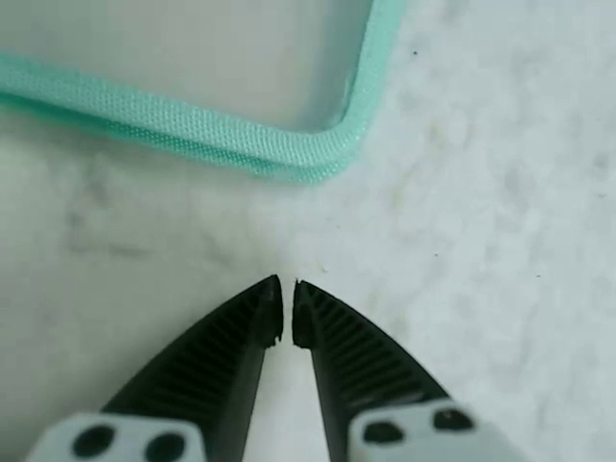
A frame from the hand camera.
Question: How far is the spot at pixel x=163, y=121 from where the picture was taken, in centimetres? Digits only.
Answer: 15

Question: Looking at this photo, what's the depth of the spot at pixel x=25, y=421, in centimetres? Digits only.
Answer: 14

Question: So how far away from us is the spot at pixel x=102, y=130 in this picture, in centimetres? Digits only.
Answer: 16

Question: how far is the spot at pixel x=25, y=421 from the spot at pixel x=394, y=150 in real life
Answer in centimetres. Digits only.
Answer: 17

Question: Looking at this photo, is the spot at pixel x=118, y=235 farther from the camera than the spot at pixel x=463, y=420?
Answer: Yes.

